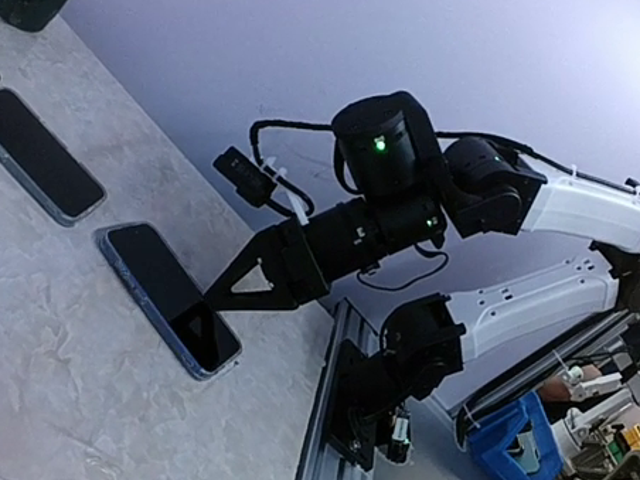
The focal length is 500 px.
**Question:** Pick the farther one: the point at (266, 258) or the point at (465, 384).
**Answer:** point at (465, 384)

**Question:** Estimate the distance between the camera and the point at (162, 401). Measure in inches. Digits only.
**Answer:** 13.2

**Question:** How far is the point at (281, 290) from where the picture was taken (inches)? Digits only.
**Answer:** 15.6

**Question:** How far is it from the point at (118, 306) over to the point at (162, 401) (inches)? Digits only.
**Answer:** 3.2

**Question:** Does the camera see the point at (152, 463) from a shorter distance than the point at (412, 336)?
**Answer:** Yes

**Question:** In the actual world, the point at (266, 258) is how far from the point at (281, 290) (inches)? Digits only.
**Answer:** 1.1

